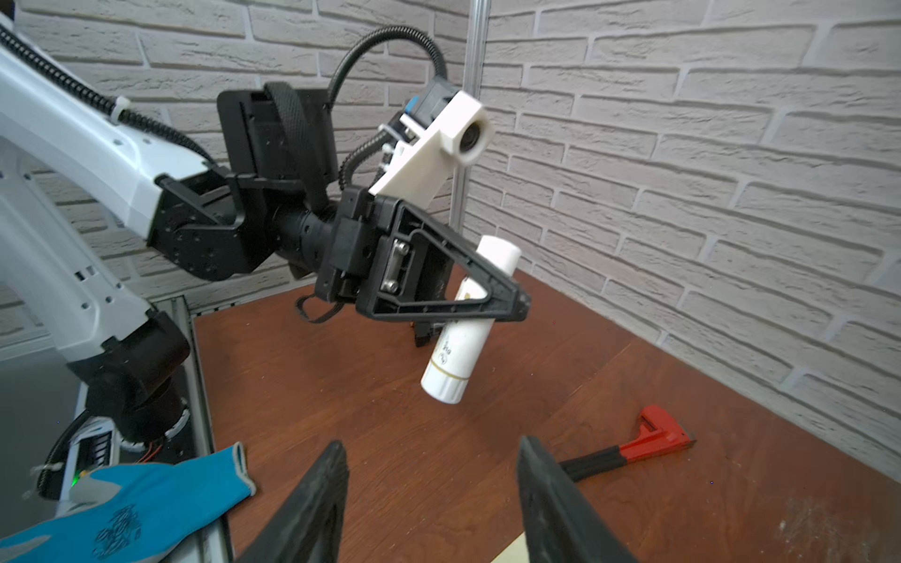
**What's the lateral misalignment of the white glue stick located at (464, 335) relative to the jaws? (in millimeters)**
20 mm to the right.

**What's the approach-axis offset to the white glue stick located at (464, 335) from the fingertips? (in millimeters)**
78 mm.

